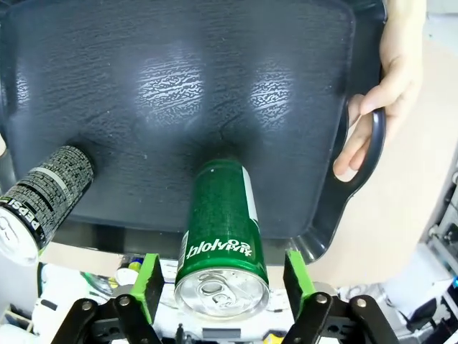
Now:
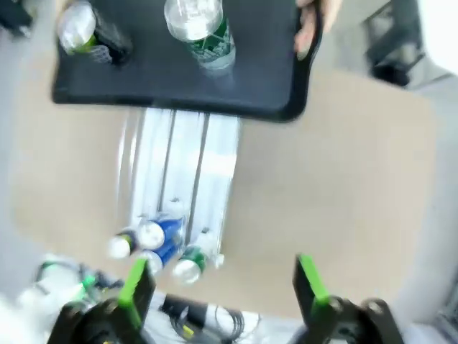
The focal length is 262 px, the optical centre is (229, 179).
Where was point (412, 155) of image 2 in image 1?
[443, 121]
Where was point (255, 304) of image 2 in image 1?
[279, 281]
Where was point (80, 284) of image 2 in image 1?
[83, 278]
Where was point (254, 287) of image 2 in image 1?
[277, 268]
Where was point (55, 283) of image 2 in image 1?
[58, 288]
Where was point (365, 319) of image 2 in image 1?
on the gripper
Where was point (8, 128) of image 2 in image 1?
out of view
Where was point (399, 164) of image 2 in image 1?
[430, 131]
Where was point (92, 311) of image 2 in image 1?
on the gripper
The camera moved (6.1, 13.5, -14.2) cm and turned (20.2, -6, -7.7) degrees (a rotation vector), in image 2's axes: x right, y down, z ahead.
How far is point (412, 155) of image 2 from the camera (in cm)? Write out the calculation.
Match in image 1: (443, 121)
Lens distortion: too large to triangulate
Depth ≈ 50.1 cm
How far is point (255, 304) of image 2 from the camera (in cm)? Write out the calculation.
Match in image 1: (279, 281)
Lens distortion: too large to triangulate
Depth ≈ 57.8 cm
